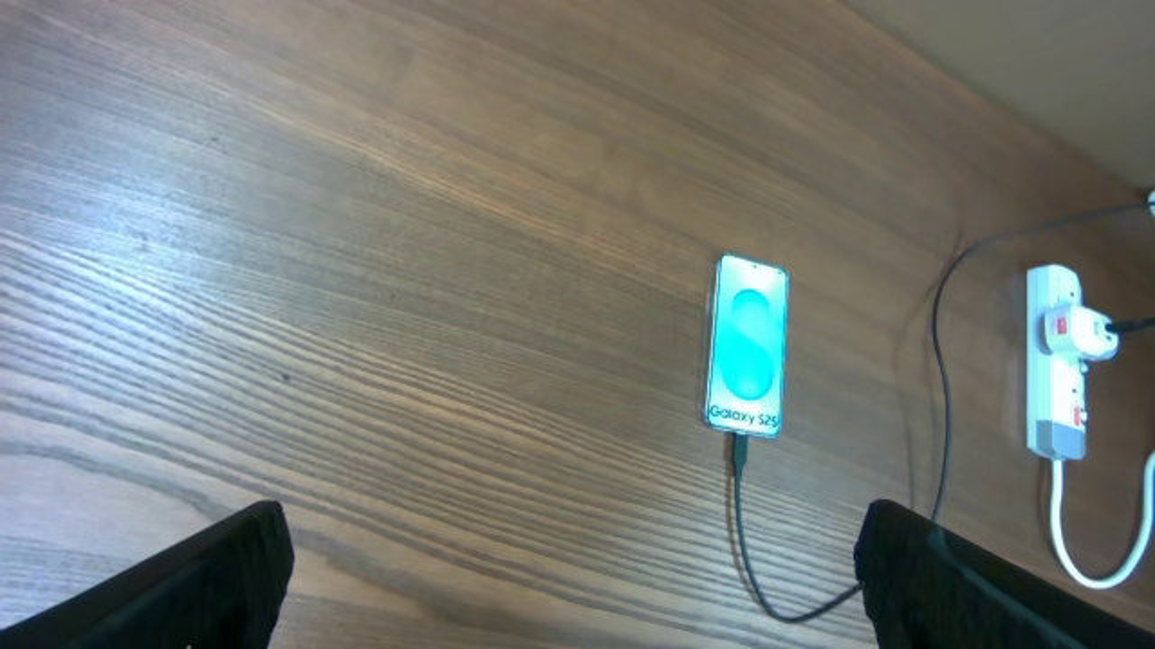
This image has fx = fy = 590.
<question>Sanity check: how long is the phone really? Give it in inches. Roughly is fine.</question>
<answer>6 inches</answer>
